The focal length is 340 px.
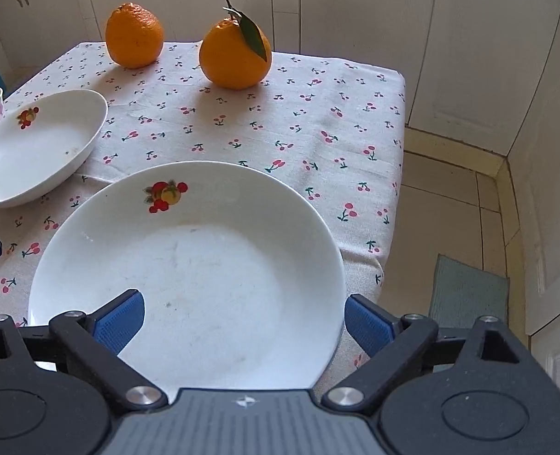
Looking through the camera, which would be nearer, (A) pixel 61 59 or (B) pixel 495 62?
(A) pixel 61 59

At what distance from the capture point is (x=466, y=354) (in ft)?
0.237

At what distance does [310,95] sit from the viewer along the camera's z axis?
35.8 centimetres

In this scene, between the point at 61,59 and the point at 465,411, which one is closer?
the point at 465,411

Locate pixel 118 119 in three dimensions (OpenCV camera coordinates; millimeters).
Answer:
(-175, -119, 334)

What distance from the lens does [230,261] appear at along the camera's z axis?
0.218 m

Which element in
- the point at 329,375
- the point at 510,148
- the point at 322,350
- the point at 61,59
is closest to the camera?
the point at 322,350

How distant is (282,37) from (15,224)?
0.966 metres

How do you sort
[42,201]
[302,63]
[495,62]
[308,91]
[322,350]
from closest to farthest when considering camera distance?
[322,350]
[42,201]
[308,91]
[302,63]
[495,62]

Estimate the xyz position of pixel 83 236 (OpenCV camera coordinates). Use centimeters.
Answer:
(-13.1, 0.6, 20.2)

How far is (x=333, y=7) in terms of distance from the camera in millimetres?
832

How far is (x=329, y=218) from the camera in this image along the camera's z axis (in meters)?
0.254

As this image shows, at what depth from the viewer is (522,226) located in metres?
0.805

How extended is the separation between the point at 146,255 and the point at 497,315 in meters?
0.885

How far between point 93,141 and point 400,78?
1.196ft

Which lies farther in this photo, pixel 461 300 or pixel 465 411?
pixel 461 300

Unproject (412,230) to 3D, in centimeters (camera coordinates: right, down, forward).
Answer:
(38.4, 1.0, 93.9)

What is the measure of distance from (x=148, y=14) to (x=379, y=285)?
431 mm

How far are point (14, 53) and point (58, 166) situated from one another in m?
1.850

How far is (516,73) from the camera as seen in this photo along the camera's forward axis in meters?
0.763

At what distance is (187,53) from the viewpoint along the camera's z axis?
1.417ft

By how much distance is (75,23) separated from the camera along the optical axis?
1.081 m

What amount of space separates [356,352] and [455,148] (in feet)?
3.547
